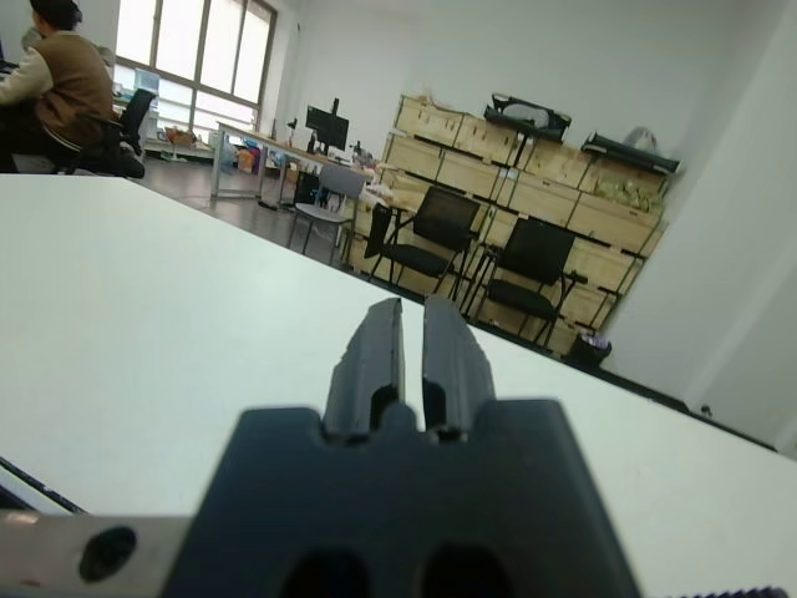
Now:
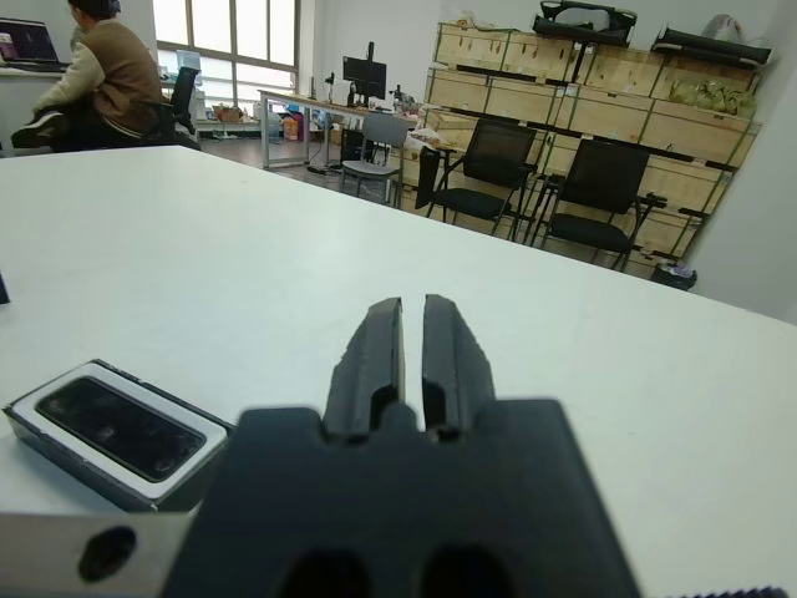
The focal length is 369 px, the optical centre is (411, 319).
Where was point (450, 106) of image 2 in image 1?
[405, 169]
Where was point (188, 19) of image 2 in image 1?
[153, 42]
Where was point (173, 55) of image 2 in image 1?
[131, 73]
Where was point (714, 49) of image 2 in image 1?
[633, 155]
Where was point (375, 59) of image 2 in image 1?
[339, 114]
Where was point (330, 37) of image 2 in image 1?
[297, 85]
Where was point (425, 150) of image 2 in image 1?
[378, 206]
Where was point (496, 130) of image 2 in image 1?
[445, 197]
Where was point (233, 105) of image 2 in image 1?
[188, 130]
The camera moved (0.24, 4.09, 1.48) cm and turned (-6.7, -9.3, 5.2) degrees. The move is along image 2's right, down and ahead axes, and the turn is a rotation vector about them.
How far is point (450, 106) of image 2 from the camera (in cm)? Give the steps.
In image 1: (405, 169)
Lens distortion: small
Without the rotation = (405, 169) rotated by (6.7, 9.3, -5.2) degrees = (450, 113)
Disparity in y = 113 - 106 = 7 px, too small to triangulate
Depth by eye ≈ 300.7 cm
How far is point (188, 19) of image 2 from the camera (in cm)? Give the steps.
In image 1: (153, 42)
Lens distortion: small
Without the rotation = (153, 42) rotated by (6.7, 9.3, -5.2) degrees = (191, 25)
Disparity in y = 25 - 19 = 6 px, too small to triangulate
Depth by eye ≈ 370.7 cm
